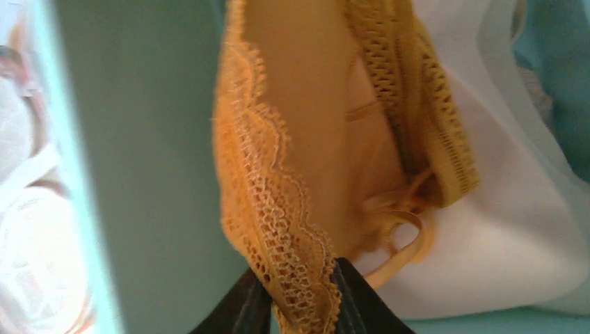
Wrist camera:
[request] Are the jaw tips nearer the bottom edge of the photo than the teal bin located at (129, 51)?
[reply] yes
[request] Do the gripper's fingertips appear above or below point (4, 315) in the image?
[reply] above
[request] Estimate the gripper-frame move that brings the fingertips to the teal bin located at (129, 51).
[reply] left by 7.2 cm, then up by 6.3 cm, then forward by 5.7 cm
